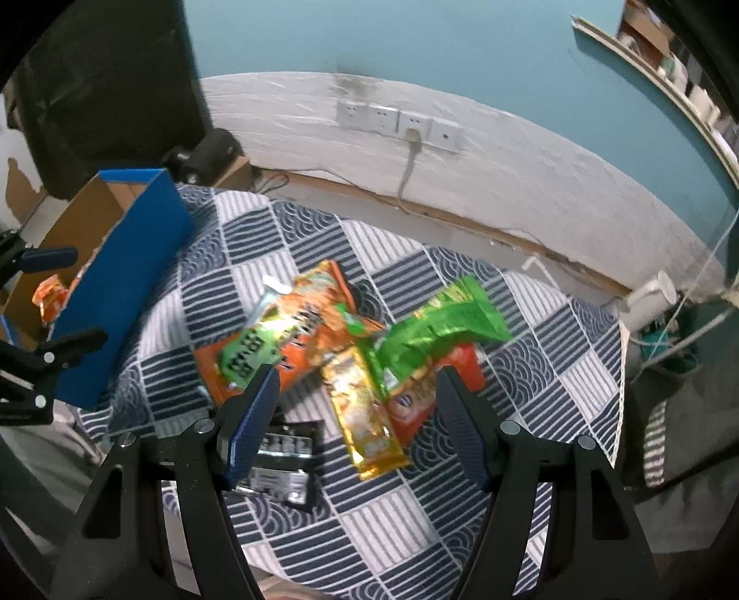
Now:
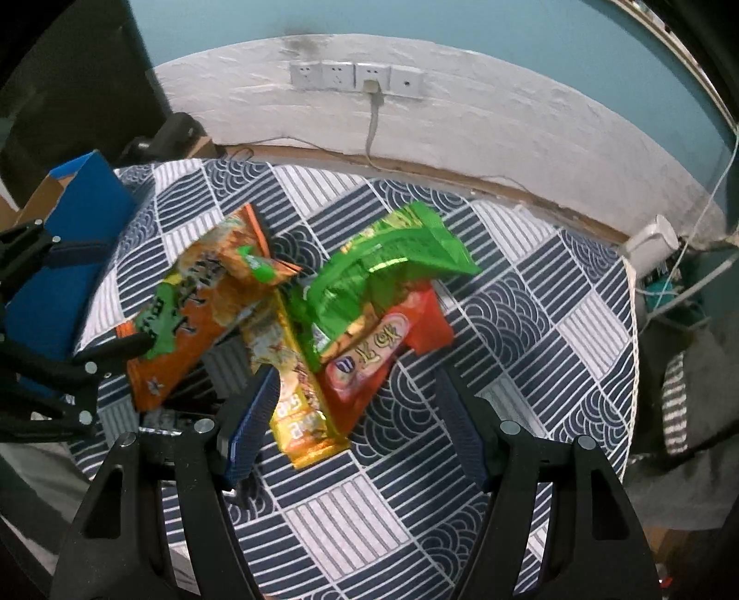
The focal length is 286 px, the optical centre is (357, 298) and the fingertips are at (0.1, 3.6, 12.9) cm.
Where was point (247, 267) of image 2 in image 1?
[344, 322]
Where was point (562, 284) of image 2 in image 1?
[567, 343]
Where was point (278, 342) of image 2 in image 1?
[357, 381]
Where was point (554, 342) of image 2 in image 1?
[556, 390]
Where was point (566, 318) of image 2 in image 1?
[568, 371]
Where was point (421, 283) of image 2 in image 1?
[466, 342]
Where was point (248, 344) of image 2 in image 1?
[328, 380]
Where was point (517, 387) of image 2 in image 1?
[525, 423]
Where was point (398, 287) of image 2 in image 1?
[451, 345]
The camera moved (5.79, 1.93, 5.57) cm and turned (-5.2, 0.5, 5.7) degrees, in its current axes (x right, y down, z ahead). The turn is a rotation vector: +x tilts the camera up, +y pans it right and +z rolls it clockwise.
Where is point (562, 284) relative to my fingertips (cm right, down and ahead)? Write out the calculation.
Match in image 1: (567, 343)
Lens distortion: too large to triangulate
Estimated depth ≈ 23.5 cm
Right of the camera ≈ 20.7 cm
Down from the camera ≈ -1.5 cm
From the fingertips = (right, down, depth) - fingertips = (20.7, -1.5, 23.5) - (0.1, 3.6, 12.9) = (20.6, -5.1, 10.6) cm
Between the fingers? no
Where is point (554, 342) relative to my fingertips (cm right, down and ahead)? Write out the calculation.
Match in image 1: (556, 390)
Lens distortion: too large to triangulate
Estimated depth ≈ 21.9 cm
Right of the camera ≈ 18.4 cm
Down from the camera ≈ 4.1 cm
From the fingertips = (right, down, depth) - fingertips = (18.4, 4.1, 21.9) - (0.1, 3.6, 12.9) = (18.3, 0.5, 9.0) cm
Between the fingers? no
